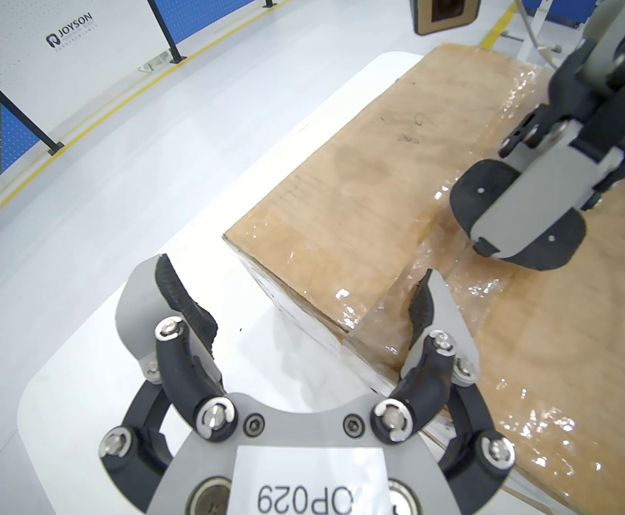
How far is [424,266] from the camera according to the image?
0.12 m

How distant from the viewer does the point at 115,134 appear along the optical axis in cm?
173.6

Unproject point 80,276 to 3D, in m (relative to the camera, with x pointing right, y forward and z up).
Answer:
(-1.176, 1.175, -0.071)

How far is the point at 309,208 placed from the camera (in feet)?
0.49

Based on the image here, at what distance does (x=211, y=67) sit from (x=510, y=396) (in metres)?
2.79

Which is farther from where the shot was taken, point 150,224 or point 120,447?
point 150,224

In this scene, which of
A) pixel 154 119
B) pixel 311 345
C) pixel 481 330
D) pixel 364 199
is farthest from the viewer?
pixel 154 119

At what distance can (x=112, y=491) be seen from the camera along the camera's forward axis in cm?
21.8

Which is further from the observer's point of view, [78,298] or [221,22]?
[221,22]

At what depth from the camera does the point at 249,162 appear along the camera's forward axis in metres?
1.38

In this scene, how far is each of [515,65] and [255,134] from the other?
1.53 meters

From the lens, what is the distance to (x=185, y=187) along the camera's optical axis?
1353mm

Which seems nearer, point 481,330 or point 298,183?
point 481,330

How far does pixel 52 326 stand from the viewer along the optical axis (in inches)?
41.99

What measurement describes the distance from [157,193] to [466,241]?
1.61 meters

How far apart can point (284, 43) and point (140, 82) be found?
1400 millimetres

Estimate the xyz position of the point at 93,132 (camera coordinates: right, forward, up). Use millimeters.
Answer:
(-1725, 1801, 1072)

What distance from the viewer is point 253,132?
1.50 meters

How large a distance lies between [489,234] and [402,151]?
8.6 cm

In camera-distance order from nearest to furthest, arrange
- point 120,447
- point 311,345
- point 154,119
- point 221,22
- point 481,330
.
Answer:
point 120,447 < point 481,330 < point 311,345 < point 154,119 < point 221,22

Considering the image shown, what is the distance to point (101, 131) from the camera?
5.870 feet

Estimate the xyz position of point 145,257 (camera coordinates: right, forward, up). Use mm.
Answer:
(-804, 1170, 25)

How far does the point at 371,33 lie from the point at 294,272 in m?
2.78
